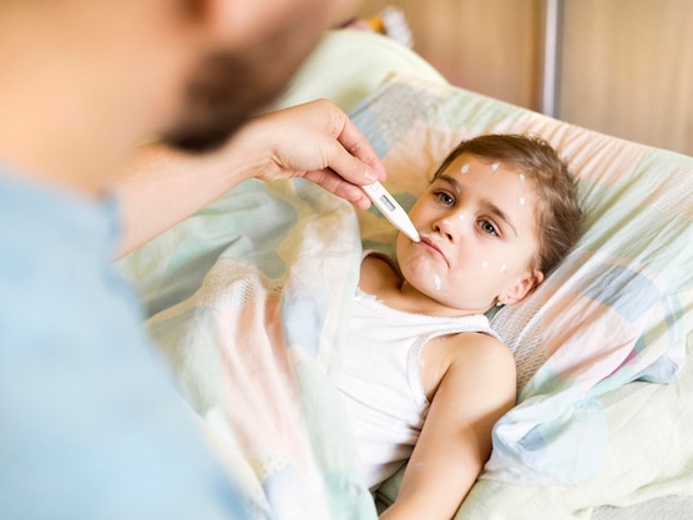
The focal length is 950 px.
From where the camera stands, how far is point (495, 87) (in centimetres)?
228

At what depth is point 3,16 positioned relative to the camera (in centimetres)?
43

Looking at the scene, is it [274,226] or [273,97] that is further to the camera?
[274,226]

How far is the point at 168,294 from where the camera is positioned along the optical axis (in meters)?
1.50

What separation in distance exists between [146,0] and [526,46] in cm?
182

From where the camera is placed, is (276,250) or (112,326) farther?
(276,250)

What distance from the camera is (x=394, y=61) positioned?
1.98m

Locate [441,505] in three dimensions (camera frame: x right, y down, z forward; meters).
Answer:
(0.12, 0.30, 1.17)

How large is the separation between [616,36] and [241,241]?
3.17 ft

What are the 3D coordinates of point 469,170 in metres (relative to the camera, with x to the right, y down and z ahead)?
(0.19, -0.14, 1.44)

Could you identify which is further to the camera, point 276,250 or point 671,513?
point 276,250

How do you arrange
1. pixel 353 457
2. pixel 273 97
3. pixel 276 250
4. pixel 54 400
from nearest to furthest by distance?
pixel 54 400 → pixel 273 97 → pixel 353 457 → pixel 276 250

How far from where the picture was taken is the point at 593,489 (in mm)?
1219

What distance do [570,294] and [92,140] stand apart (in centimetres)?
105

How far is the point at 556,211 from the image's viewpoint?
1.44 metres

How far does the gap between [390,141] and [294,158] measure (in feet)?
1.48

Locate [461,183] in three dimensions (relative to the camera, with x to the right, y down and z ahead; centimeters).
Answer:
(17, -12, 143)

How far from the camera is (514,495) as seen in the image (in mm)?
1172

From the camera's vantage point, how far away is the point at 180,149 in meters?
0.51

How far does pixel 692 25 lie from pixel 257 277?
41.4 inches

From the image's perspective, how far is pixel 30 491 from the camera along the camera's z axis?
0.42 metres

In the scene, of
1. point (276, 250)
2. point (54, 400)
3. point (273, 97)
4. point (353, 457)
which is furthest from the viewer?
point (276, 250)

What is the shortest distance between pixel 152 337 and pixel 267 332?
6.5 inches
